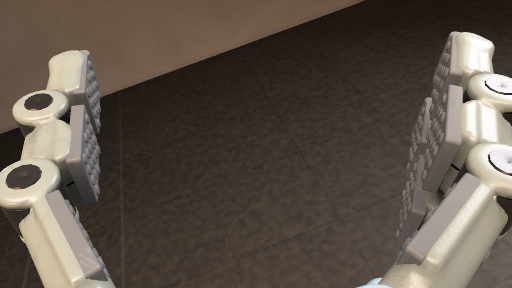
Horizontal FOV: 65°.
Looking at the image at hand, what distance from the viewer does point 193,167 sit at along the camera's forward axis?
271.2 centimetres

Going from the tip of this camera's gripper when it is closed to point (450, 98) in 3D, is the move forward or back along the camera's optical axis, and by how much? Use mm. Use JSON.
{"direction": "back", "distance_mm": 43}

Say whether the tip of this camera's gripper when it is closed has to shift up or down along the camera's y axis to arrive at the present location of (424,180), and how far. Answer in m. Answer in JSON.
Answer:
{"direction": "down", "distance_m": 0.032}

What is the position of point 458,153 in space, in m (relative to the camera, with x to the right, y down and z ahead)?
(0.047, 0.002, 0.093)

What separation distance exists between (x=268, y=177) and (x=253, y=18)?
1.895 m

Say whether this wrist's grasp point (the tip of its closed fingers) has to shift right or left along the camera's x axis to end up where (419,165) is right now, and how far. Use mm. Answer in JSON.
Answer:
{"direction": "right", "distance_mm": 47}

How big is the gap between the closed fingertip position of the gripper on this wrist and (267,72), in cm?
330.7

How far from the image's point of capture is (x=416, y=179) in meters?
0.116

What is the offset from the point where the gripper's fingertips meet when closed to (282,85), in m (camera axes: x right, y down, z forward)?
(0.210, -0.445, 3.050)

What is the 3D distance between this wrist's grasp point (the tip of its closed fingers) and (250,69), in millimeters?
3419

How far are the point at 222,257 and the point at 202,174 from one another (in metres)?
0.682

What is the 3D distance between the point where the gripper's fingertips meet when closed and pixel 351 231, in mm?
2015

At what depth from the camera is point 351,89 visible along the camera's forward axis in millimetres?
2934

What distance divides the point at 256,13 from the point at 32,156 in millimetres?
3834

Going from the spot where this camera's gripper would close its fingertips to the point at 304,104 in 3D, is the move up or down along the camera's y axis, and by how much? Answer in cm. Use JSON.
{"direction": "up", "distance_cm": 26.7}

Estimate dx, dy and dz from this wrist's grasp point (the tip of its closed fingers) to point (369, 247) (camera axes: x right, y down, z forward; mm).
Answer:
(553, 529, 1806)

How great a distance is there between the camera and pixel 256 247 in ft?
6.920

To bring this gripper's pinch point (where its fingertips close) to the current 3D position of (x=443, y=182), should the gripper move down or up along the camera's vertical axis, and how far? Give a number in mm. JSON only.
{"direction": "down", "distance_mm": 33}

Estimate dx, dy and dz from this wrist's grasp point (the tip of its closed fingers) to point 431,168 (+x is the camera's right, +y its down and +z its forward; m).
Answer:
(0.041, 0.029, -0.047)

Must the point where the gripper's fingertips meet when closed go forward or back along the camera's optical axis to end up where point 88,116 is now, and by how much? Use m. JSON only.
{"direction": "back", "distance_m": 0.027}
